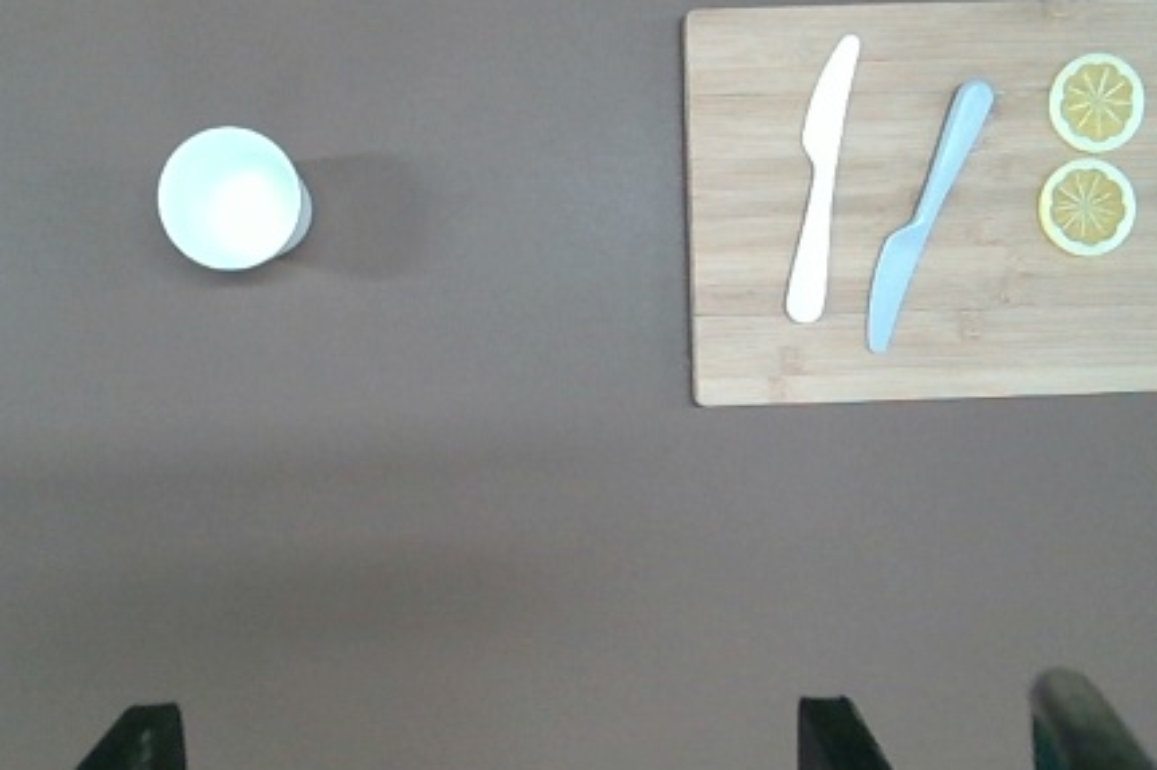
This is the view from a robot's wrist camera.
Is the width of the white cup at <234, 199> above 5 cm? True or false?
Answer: True.
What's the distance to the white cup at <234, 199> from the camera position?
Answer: Somewhere near 0.557 m.
